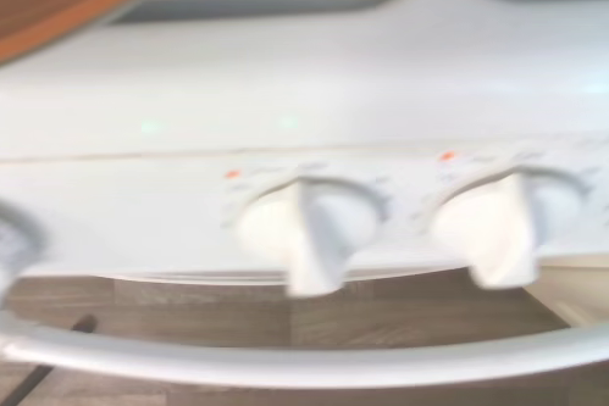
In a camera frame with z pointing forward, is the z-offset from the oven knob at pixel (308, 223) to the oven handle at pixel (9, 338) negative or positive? positive
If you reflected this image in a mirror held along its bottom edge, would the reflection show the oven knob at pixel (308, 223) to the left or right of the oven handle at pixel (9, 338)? right
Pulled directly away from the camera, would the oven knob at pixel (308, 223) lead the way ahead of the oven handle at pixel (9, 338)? no
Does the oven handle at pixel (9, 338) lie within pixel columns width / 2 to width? no
